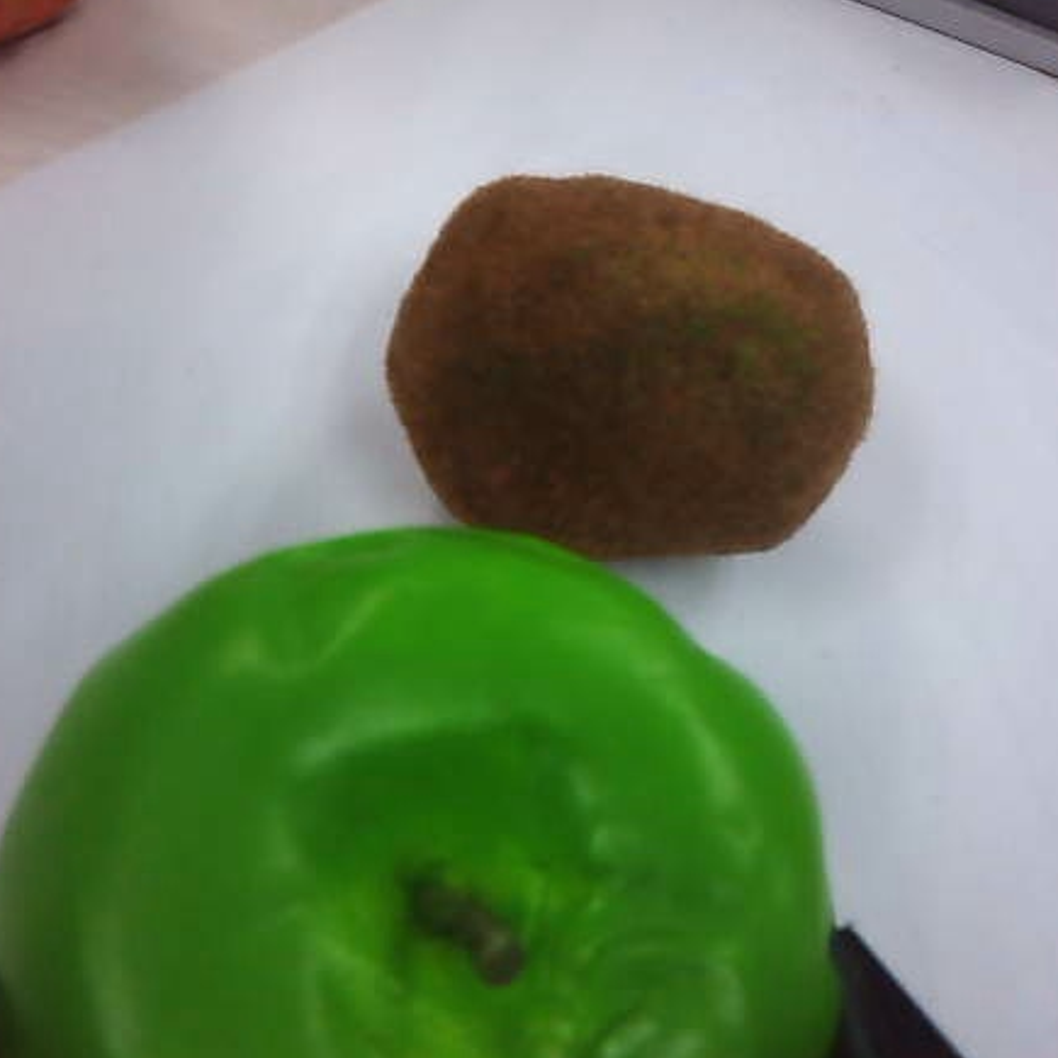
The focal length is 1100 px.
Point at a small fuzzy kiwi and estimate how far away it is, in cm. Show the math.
Location: (633, 370)
Endpoints: (400, 312), (861, 434)
Size in pixels = √((861 − 400)² + (434 − 312)²) = 477 px
Actual size ≈ 6.6 cm
Depth = focal length × actual size ÷ size in pixels = 1100 × 6.6 ÷ 477 = 15.2 cm
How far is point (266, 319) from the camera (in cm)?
20.0
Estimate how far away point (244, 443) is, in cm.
18.5
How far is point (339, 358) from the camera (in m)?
0.197
